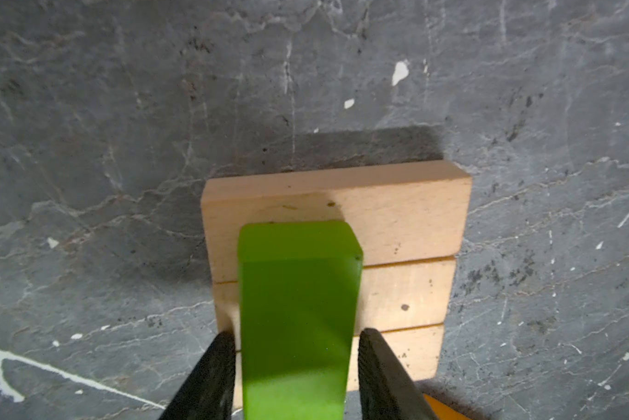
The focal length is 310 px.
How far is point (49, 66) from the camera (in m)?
0.077
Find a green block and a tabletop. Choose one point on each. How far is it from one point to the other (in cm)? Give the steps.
Green block: at (296, 335), depth ~ 7.8 cm
Tabletop: at (95, 57), depth ~ 7.7 cm
Offset in the image plane ~ 8.2 cm
Depth offset = 7.8 - 7.7 = 0.1 cm
Distance = sqrt(offset in the image plane**2 + depth offset**2) = sqrt(8.2**2 + 0.1**2) = 8.2 cm
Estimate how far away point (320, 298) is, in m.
0.075
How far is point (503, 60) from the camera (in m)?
0.092
